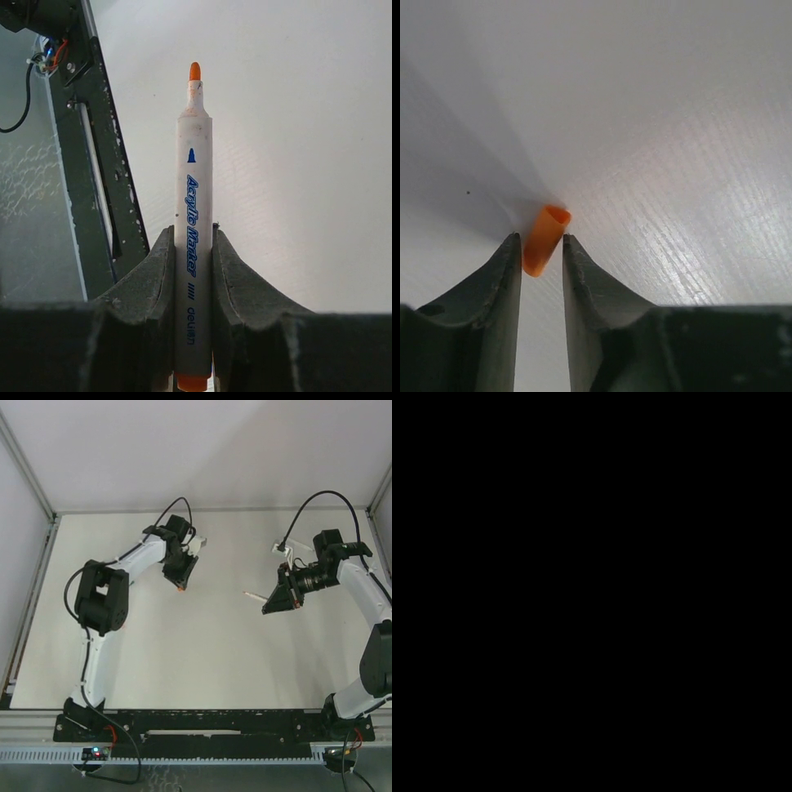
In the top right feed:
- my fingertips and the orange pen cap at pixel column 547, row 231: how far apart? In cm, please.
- 0.8 centimetres
